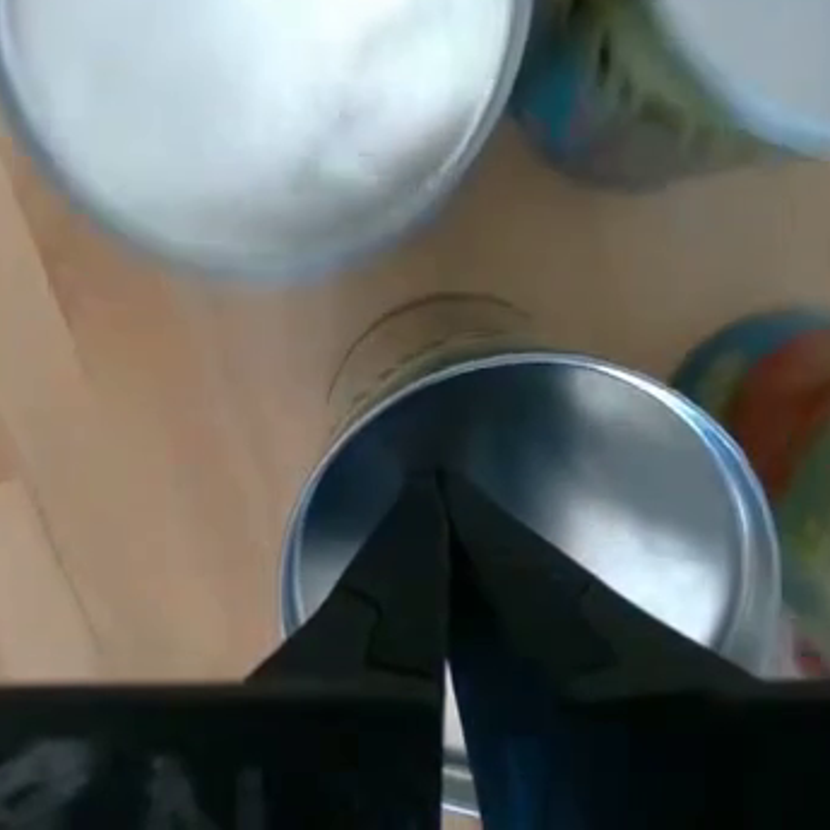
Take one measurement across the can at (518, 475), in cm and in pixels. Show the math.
Physical size ≈ 6.6 cm
Opposite edges: (321, 458), (760, 496)
Size in pixels = √((760 − 321)² + (496 − 458)²) = 441 px
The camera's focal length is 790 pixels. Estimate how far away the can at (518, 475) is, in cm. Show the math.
Distance from the camera = focal length × physical size ÷ size in pixels = 790 × 6.6 ÷ 441 = 11.8 cm
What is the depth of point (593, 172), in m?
0.178
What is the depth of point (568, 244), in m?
0.192
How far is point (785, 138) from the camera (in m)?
0.098
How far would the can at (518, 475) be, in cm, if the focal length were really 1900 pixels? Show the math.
Distance from the camera = focal length × physical size ÷ size in pixels = 1900 × 6.6 ÷ 441 = 28.4 cm
